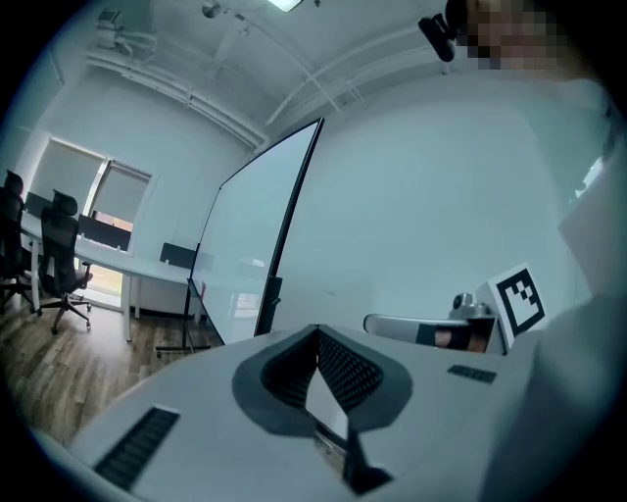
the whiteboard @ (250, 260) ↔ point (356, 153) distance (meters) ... 1.37
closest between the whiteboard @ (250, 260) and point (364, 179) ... whiteboard @ (250, 260)
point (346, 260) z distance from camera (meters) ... 1.03
